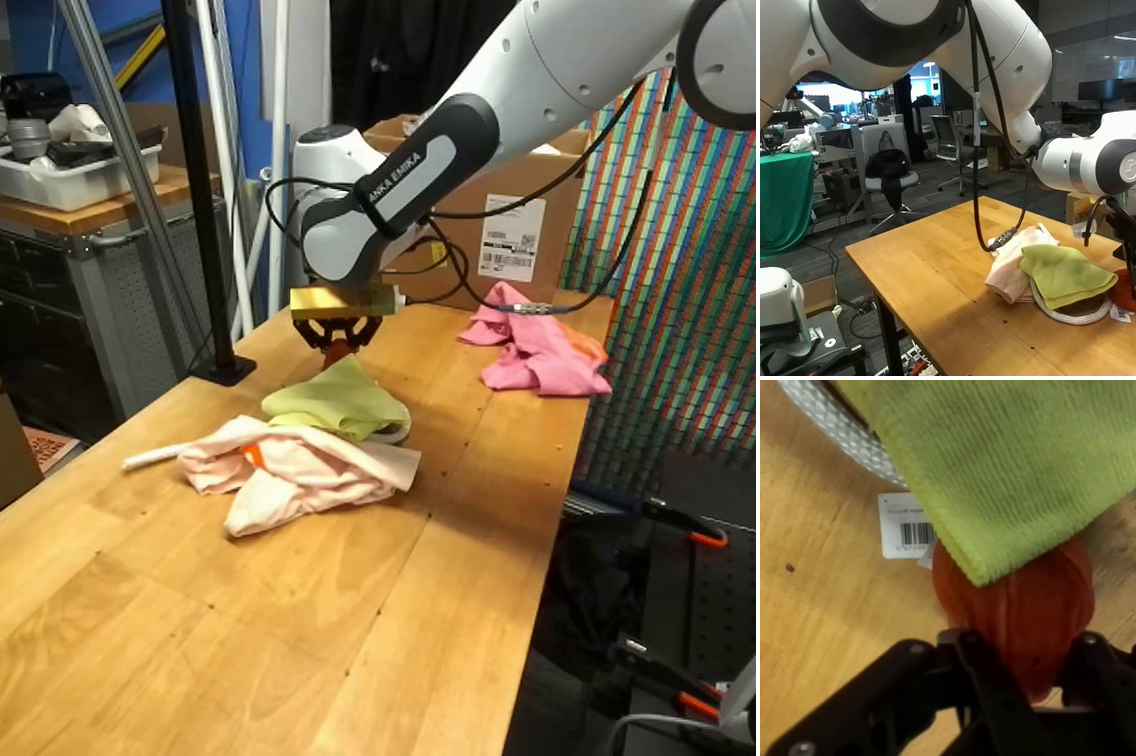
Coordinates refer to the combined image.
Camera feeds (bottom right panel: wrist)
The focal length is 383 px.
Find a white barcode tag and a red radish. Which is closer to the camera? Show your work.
White barcode tag: at (907, 529), depth ~ 18.1 cm
Red radish: at (1037, 594), depth ~ 13.1 cm
Compare the depths: 13.1 < 18.1
Closer: red radish
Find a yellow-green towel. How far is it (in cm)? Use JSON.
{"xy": [1047, 458], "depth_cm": 12.2}
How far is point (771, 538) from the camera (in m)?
0.186
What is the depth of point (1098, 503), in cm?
13.0
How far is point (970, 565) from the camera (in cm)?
13.0
